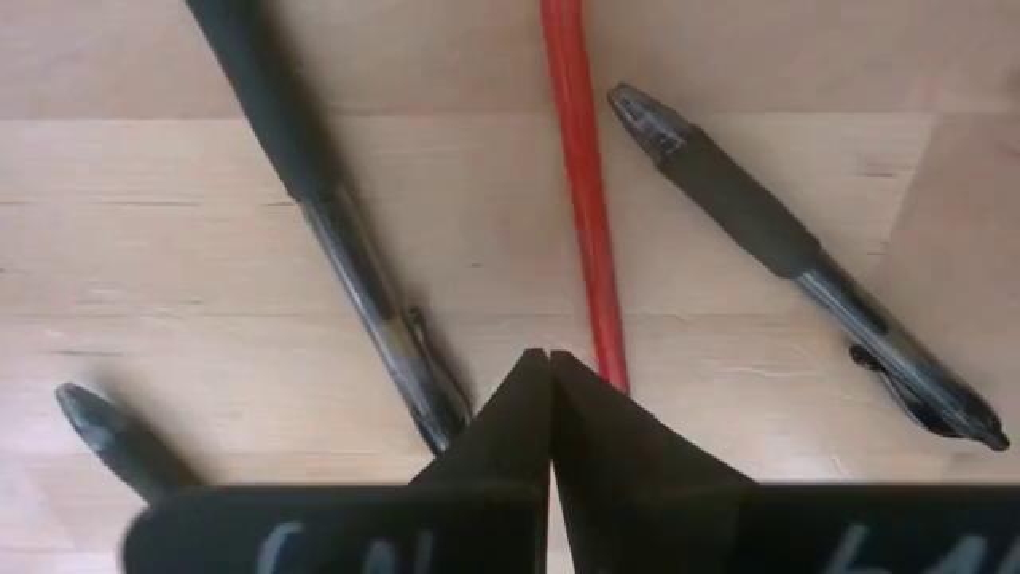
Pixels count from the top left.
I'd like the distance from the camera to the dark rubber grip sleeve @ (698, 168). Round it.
About 10 centimetres from the camera.

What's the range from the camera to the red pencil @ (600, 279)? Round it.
Looks like 12 centimetres.

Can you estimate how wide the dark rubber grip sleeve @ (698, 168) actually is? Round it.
1 centimetre or so.

